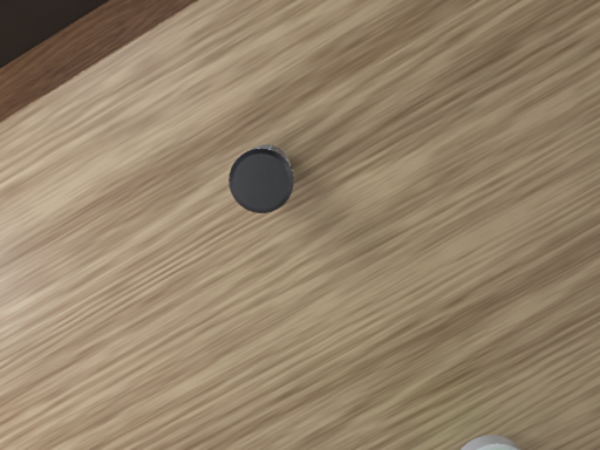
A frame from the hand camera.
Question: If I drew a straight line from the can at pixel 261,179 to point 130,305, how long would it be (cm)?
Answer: 25.6 cm

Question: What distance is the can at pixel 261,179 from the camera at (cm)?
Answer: 39.1 cm

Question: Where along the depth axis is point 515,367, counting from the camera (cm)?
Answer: 57.8 cm

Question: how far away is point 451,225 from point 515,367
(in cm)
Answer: 19.3 cm

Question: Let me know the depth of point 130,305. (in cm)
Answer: 54.6 cm

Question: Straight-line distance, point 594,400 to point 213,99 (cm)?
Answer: 57.2 cm

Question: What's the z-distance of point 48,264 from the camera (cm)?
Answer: 53.3 cm

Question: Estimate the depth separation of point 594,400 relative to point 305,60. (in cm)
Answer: 8.7 cm

